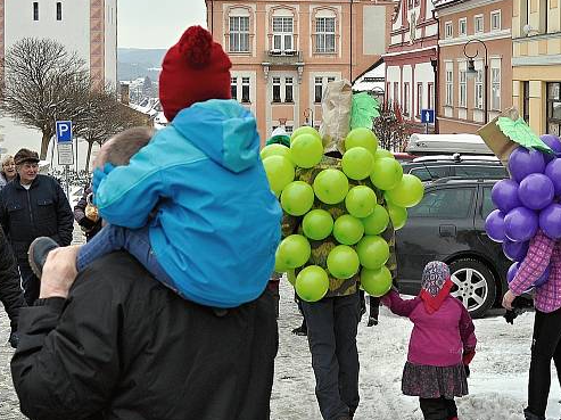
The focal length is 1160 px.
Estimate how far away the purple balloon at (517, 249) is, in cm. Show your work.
Opposite edges: (501, 247), (528, 247)
Real span ≈ 18.0 cm
Apparent span = 528 − 501 = 27 px
Depth = focal length × real span / apparent span = 1160 × 18.0 / 27 = 773.3 cm
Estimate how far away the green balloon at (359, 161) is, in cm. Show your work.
Opposite edges: (357, 146), (357, 180)
Real span ≈ 23.1 cm
Apparent span = 180 − 146 = 34 px
Depth = focal length × real span / apparent span = 1160 × 23.1 / 34 = 788.1 cm
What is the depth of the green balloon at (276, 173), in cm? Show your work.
Opposite edges: (267, 156), (280, 193)
Real span ≈ 26.6 cm
Apparent span = √((280 − 267)² + (193 − 156)²) = 39 px
Depth = focal length × real span / apparent span = 1160 × 26.6 / 39 = 791.2 cm
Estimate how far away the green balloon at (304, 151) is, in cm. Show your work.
Opposite edges: (306, 133), (306, 168)
Real span ≈ 24.0 cm
Apparent span = 168 − 133 = 35 px
Depth = focal length × real span / apparent span = 1160 × 24.0 / 35 = 795.4 cm
